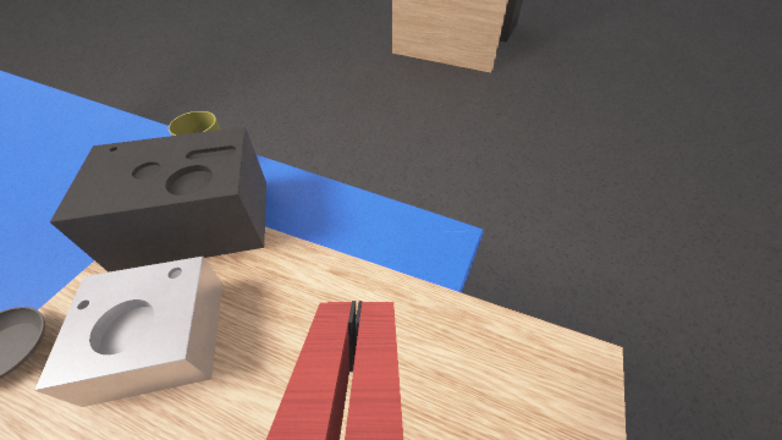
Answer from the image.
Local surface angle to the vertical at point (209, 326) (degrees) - 0 degrees
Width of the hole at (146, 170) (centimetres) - 2 cm
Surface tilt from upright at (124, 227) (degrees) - 0 degrees
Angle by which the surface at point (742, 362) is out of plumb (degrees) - 90 degrees
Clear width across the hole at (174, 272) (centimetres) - 1 cm
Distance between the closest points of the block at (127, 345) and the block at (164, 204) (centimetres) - 3 cm
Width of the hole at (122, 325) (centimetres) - 4 cm
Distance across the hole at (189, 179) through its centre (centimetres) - 4 cm
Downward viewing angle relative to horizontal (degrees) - 49 degrees
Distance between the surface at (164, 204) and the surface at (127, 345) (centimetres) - 11 cm
